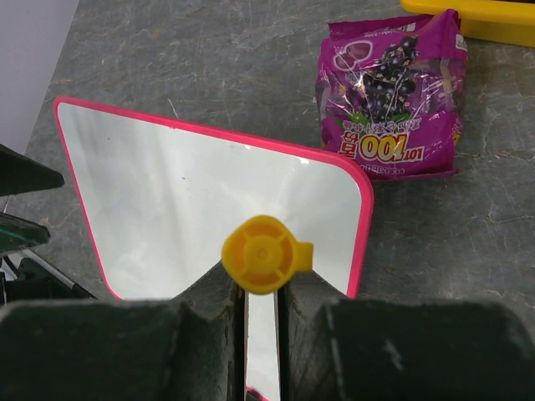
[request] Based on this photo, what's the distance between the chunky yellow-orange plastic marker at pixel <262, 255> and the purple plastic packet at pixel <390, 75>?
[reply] Straight line: 26.6 cm.
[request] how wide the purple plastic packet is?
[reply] About 12.8 cm.
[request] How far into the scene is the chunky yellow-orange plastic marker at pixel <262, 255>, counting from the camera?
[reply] That's 8.6 cm.
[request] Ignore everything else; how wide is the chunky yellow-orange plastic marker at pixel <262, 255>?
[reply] roughly 2.0 cm
